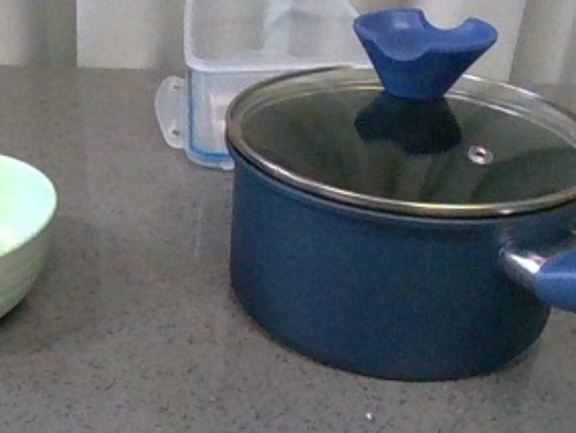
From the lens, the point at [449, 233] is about 32 cm away.
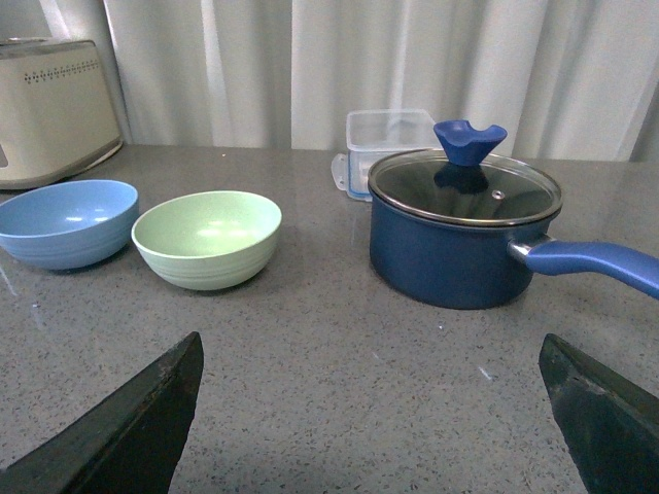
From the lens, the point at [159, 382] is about 8 cm away.
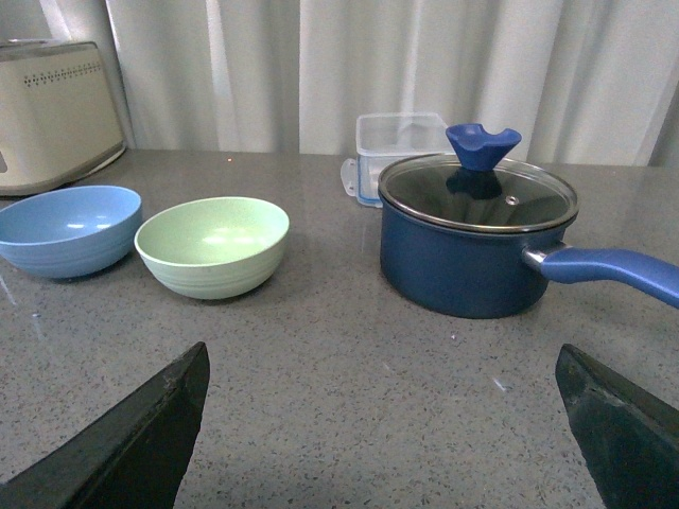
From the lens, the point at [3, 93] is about 50 cm away.
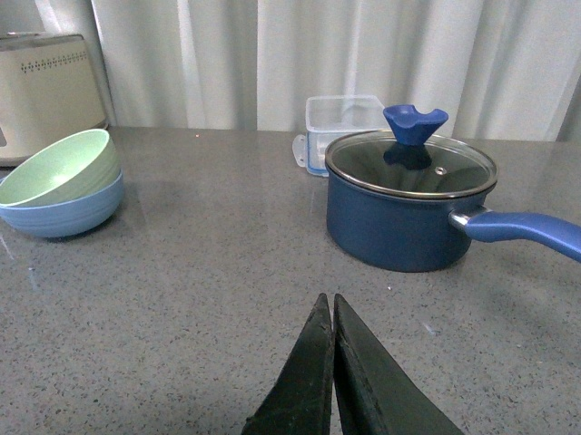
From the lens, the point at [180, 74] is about 71 cm away.
